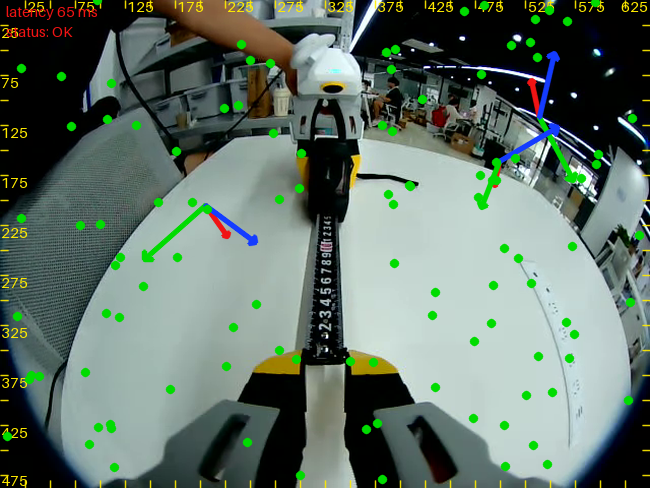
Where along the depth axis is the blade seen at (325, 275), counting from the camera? 17.3 cm, roughly.
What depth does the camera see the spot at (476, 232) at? I'd say 26.2 cm.
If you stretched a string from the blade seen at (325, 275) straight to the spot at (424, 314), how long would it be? It's about 9.3 cm.
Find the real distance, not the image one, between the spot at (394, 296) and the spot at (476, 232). About 19.3 cm apart.
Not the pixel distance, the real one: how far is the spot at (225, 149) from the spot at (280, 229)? Looks like 36.4 cm.
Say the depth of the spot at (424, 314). That's 16.8 cm.
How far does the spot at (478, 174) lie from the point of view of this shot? The depth is 47.0 cm.
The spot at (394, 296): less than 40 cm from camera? yes
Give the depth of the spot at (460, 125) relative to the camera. The spot at (460, 125) sits about 358.8 cm away.
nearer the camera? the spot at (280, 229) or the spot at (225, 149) Going with the spot at (280, 229).
